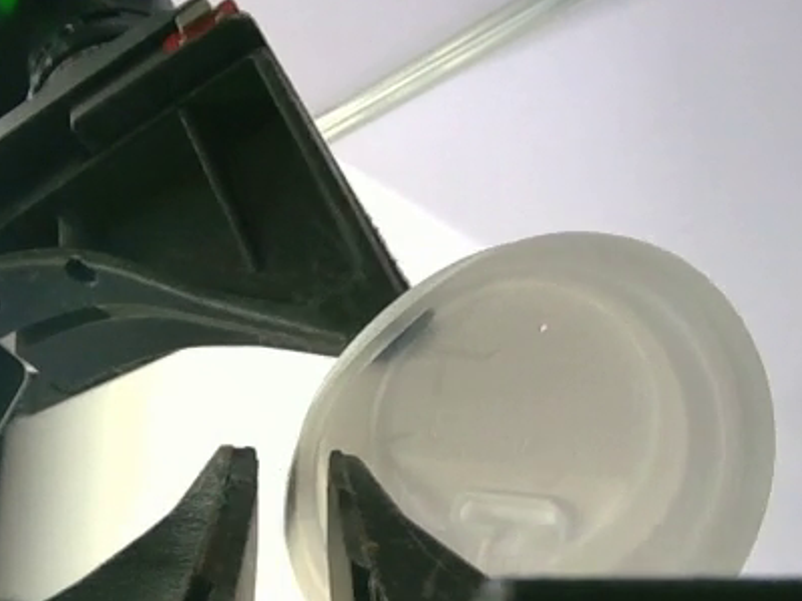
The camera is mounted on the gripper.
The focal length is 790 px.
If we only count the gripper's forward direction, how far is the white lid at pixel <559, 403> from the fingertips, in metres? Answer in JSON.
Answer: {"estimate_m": 0.018}
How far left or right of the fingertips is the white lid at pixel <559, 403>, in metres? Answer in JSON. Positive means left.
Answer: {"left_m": -0.056}
